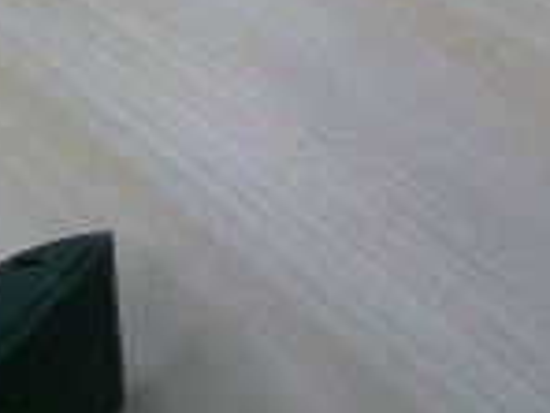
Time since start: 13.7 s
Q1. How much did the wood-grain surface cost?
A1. I can't tell from the photo.

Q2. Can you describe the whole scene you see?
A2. I see a pale surface with wood grain running diagonally from the upper left to the lower right. A dark, pointed shape, likely part of my gripper, pokes in at the lower left corner. The rest of the surface looks empty, and the image is a bit blurry.

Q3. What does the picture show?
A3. It shows a light wood-grain surface with a dark, pointed piece, probably part of my gripper, at the lower left.

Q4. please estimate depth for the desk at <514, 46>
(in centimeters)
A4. 12.6 cm

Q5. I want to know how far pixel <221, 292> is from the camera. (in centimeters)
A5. 11.0 cm

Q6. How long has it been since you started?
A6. 13.7 s

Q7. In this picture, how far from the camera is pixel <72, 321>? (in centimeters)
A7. 7.5 cm

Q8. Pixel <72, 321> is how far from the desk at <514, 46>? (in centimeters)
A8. 8.4 cm

